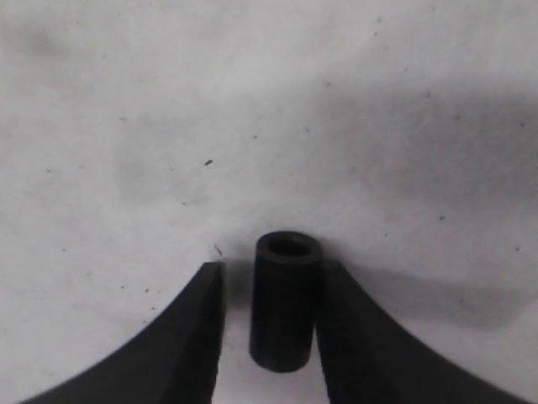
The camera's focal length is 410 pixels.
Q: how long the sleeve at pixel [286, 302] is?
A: 3.7 cm
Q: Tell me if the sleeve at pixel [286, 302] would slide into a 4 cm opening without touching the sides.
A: yep
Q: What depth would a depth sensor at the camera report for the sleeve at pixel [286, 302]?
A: 10.2 cm
